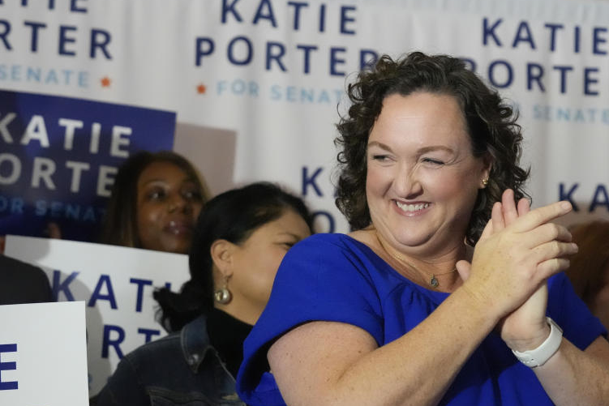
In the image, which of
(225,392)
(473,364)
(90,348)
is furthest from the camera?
(90,348)

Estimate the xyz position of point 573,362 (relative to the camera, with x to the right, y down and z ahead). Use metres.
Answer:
(0.43, 0.26, 1.59)

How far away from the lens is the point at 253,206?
312 centimetres

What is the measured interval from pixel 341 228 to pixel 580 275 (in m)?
1.14

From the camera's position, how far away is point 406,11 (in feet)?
12.4

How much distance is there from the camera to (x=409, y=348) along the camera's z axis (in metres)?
1.43

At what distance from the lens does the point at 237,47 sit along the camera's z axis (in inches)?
144

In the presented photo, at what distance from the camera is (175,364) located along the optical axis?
2.82m

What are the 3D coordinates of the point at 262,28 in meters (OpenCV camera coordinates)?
(-0.16, -0.64, 3.68)

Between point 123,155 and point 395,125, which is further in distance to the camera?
point 123,155

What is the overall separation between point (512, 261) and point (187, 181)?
7.16ft

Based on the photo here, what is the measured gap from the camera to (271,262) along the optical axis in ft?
9.95

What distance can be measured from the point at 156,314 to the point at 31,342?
1242mm

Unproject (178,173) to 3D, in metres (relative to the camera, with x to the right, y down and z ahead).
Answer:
(-0.45, -0.11, 3.55)

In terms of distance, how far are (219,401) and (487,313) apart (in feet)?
4.68

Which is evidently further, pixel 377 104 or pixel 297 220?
pixel 297 220

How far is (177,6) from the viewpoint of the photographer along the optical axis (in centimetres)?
366

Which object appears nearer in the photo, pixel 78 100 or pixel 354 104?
pixel 354 104

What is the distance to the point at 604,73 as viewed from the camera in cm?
385

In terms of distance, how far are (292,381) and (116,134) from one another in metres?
2.12

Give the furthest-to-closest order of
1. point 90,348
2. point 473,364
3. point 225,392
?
1. point 90,348
2. point 225,392
3. point 473,364

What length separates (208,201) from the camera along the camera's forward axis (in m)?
3.24

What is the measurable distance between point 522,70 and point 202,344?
1.74 meters
